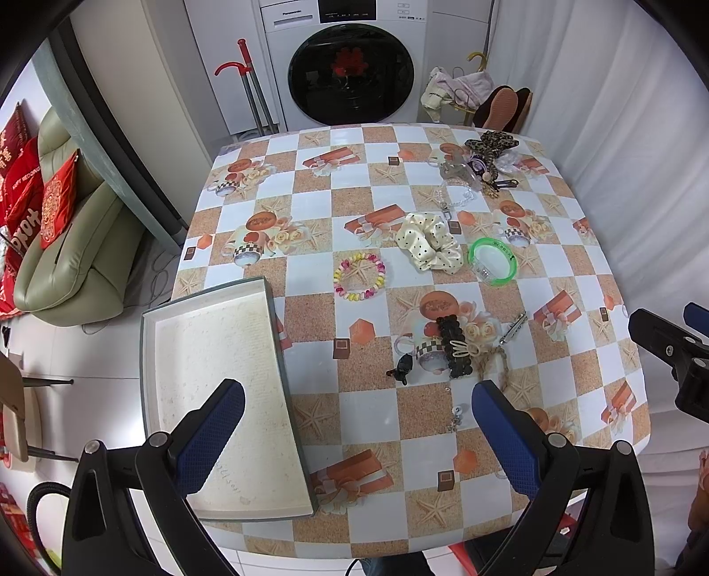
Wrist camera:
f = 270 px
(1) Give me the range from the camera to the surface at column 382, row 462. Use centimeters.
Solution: 27.2
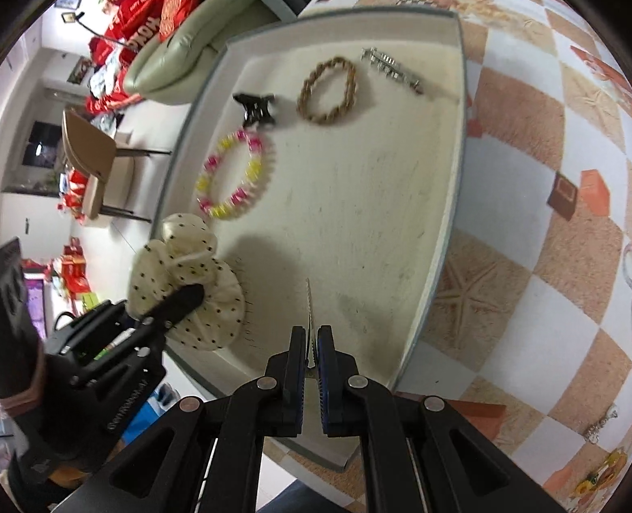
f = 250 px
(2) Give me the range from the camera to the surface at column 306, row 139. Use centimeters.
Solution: 15.5
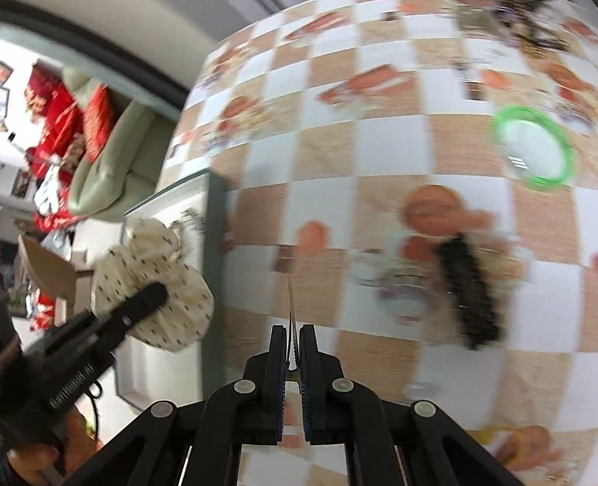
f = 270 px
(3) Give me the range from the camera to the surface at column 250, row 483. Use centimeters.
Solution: 19.0
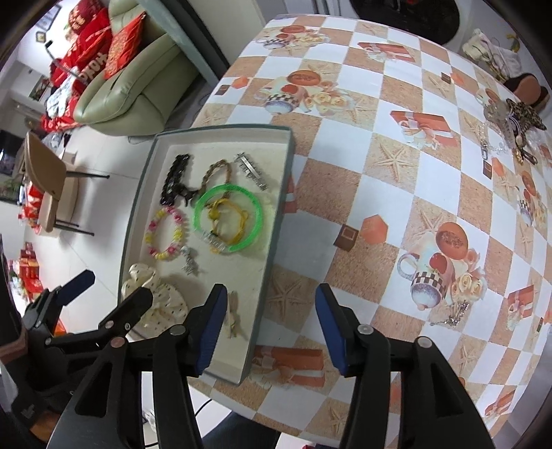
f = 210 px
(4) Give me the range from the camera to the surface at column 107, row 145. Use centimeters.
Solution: 129.3
